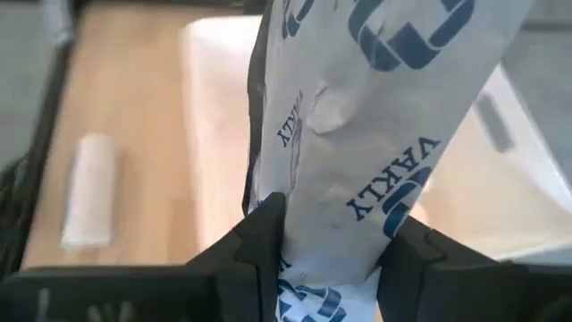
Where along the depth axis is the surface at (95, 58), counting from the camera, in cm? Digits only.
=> 52.1
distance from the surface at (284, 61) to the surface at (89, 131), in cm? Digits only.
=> 48.9
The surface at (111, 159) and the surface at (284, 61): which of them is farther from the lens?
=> surface at (111, 159)
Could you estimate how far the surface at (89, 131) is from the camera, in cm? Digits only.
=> 47.0
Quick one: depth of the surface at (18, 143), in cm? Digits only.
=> 44.0
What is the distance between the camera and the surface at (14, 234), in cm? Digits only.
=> 39.1
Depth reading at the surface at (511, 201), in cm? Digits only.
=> 33.2
